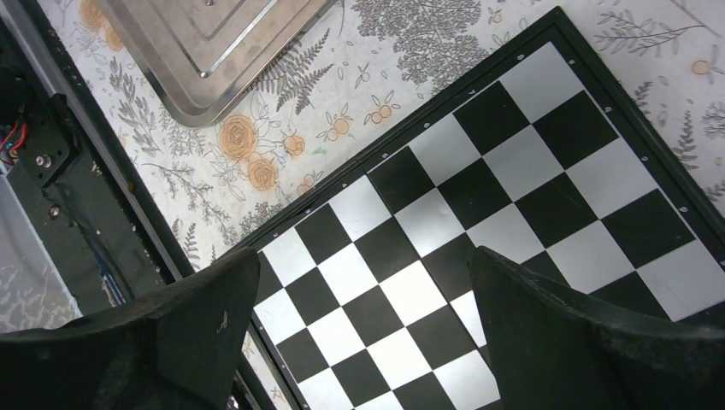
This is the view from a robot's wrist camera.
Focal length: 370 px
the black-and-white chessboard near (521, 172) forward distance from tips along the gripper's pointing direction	8.6 cm
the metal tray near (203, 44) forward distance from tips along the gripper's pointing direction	24.2 cm
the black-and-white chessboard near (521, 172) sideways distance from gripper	right: 10.0 cm
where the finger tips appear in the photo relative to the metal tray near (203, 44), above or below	below
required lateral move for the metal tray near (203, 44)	left
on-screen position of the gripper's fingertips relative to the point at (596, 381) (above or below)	above
